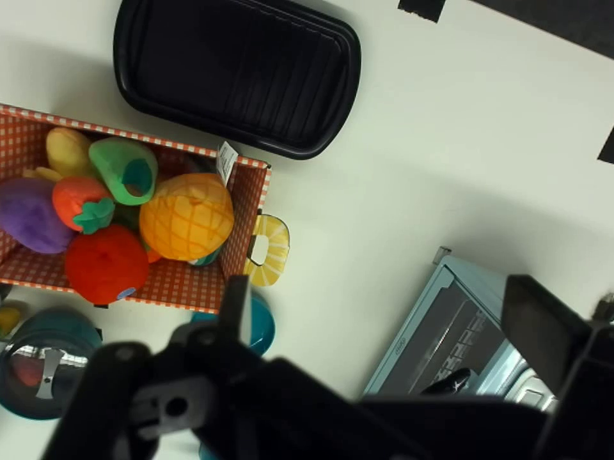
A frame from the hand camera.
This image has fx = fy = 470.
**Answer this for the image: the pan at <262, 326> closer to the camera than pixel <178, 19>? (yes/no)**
No.

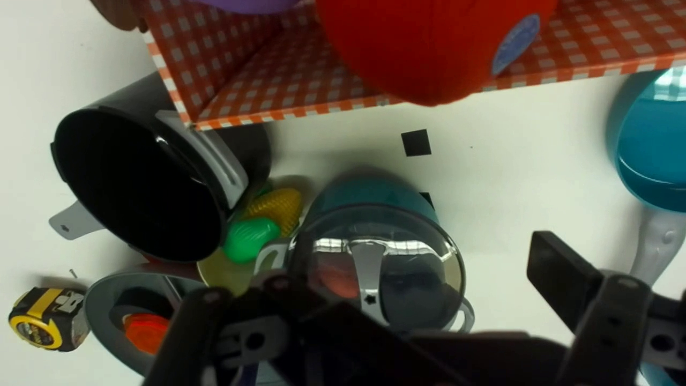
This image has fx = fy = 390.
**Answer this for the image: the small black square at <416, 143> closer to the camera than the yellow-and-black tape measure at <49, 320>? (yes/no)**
Yes.

